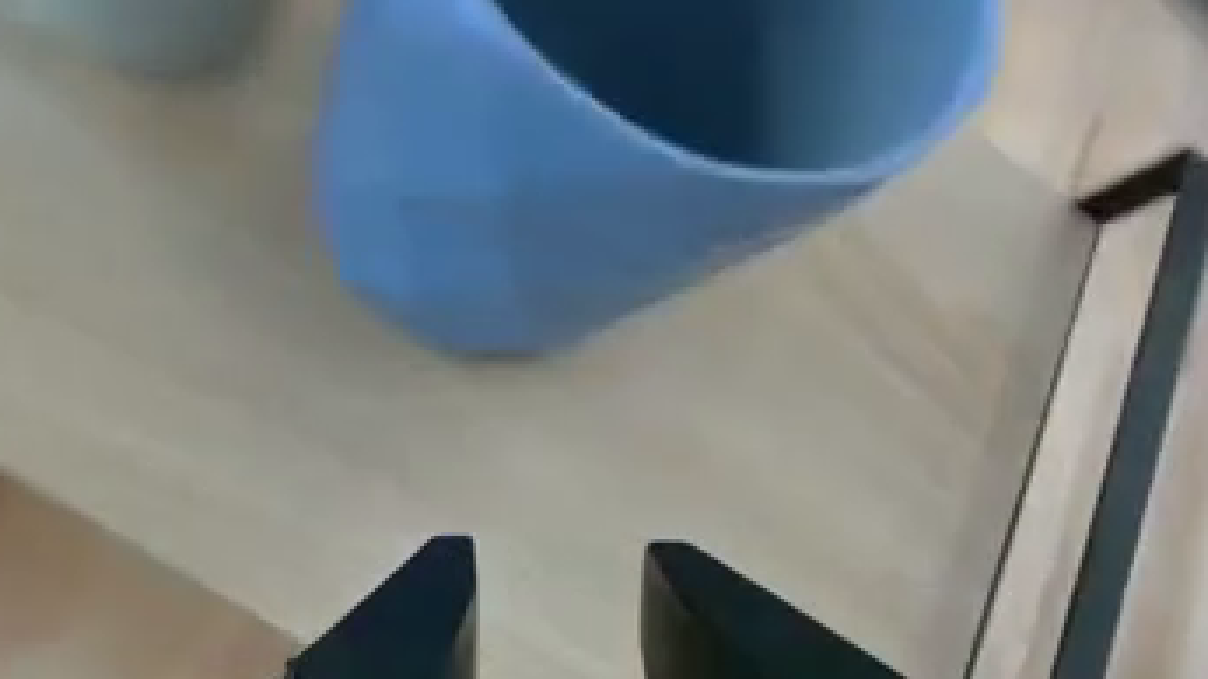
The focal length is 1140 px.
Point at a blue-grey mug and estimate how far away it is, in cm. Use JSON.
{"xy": [646, 43], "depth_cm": 20.7}
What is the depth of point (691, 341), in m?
0.241
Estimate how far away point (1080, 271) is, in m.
0.287
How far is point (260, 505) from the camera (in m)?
0.203
